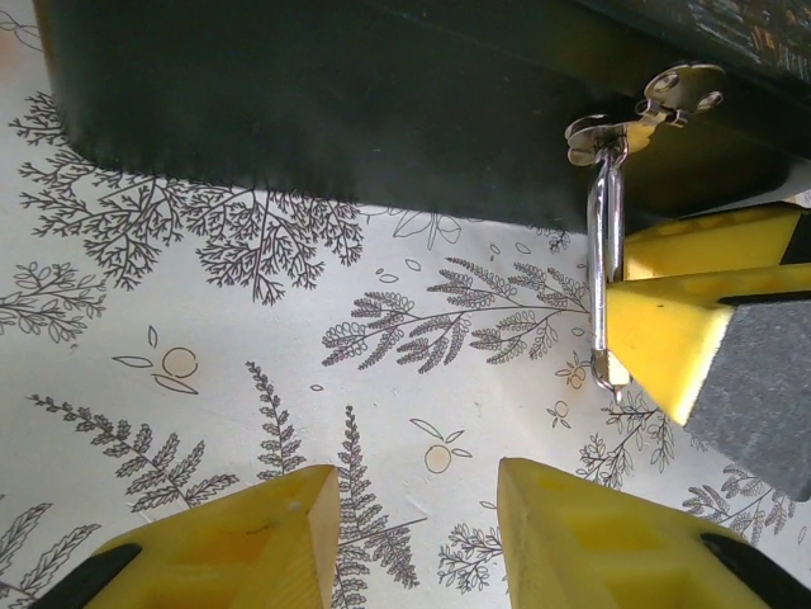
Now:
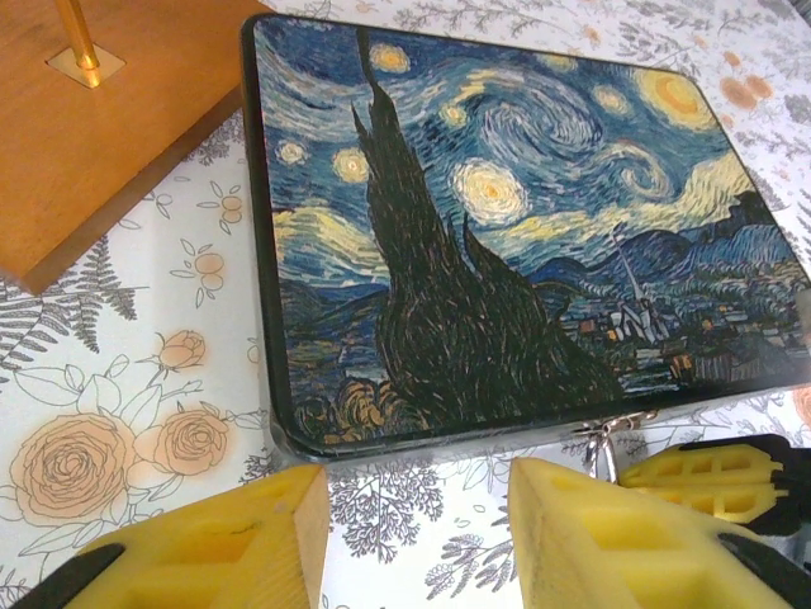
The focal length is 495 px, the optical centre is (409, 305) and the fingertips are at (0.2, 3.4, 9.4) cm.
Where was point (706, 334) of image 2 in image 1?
[790, 26]
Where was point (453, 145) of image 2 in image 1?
out of view
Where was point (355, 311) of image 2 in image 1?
out of view
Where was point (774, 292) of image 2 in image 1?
out of view
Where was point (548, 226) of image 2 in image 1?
out of view
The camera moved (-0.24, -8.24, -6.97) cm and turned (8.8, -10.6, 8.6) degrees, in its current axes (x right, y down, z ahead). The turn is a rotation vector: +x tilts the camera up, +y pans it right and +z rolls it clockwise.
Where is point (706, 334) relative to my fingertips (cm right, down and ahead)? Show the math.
Match in image 1: (790, 26)
Lens distortion: small
Without the rotation = (790, 26) rotated by (-8.8, 10.6, -8.6) degrees = (869, 20)
Parallax in y = 20 - 334 = -314 px
Pixels from centre = 20 - 305 = -285 px
Depth = (focal length × move down - pixels from centre × move ahead) / parallax = (495 × (-8.24) - (-285) × (-6.97)) / (-314) = (-4078.8 - 1986.45) / (-314) = -6065.25 / (-314) = 19.3 cm
Right of the camera = (x - centre x) × depth / focal length = (706 - 409) × 19.3 / 495 = 11.6 cm
Down from the camera = (y - centre y) × depth / focal length = (334 - 305) × 19.3 / 495 = 1.1 cm
Offset = (right, down, depth) - fingertips = (11.6, 1.1, 19.3) - (0.2, 3.4, 9.4) = (11.4, -2.3, 9.9) cm
Between the fingers? no
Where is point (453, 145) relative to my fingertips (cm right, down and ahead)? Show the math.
Match in image 1: out of view, so can't triangulate
Depth ≈ 19.5 cm
Right of the camera = (x - centre x) × depth / focal length = (453 - 409) × 19.5 / 495 = 1.7 cm
Down from the camera = (y - centre y) × depth / focal length = (145 - 305) × 19.5 / 495 = -6.3 cm
Offset = (right, down, depth) - fingertips = (1.7, -6.3, 19.5) - (0.2, 3.4, 9.4) = (1.5, -9.7, 10.1) cm
Between the fingers? no
